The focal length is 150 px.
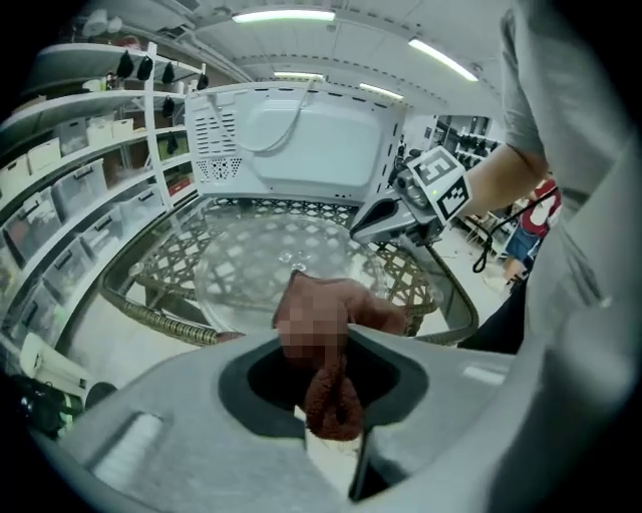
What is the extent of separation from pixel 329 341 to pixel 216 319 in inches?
5.70

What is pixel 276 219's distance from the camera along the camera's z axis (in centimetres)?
31.0

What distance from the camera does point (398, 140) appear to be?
0.261m

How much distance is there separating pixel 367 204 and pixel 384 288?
0.148m

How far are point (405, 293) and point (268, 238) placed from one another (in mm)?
248

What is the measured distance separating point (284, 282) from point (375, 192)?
29.4cm

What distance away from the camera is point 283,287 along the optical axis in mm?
195

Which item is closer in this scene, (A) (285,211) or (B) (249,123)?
(B) (249,123)

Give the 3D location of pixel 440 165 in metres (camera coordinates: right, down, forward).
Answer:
(0.164, -0.120, 0.160)

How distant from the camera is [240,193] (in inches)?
12.61

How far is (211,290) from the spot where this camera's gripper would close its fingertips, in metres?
0.168

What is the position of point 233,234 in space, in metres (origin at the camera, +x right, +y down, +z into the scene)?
(-0.166, -0.033, 0.262)

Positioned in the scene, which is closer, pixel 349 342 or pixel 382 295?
pixel 349 342

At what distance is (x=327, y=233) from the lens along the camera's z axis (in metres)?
0.297

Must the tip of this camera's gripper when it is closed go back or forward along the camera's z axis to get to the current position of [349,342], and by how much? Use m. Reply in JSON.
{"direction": "back", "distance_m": 0.023}

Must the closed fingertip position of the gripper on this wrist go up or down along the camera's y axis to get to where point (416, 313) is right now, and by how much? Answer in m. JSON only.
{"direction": "down", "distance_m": 0.032}

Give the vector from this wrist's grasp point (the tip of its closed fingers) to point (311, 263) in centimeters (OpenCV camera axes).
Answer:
(-2.4, -3.7, 12.5)

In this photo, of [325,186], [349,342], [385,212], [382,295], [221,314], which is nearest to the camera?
[349,342]

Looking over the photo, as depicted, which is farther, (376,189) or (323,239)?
(376,189)

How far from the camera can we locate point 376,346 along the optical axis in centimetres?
7.2

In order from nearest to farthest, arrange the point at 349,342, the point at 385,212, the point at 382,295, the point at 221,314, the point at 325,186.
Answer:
the point at 349,342, the point at 221,314, the point at 382,295, the point at 385,212, the point at 325,186

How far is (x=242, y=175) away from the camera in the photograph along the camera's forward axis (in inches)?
11.52

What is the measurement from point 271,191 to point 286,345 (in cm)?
33.0

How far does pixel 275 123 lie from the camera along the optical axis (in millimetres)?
210

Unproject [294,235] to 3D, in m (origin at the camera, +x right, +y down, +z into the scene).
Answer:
(-0.051, -0.032, 0.281)

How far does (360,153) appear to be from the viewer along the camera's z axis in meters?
0.257

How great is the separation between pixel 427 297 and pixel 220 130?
1.598 ft
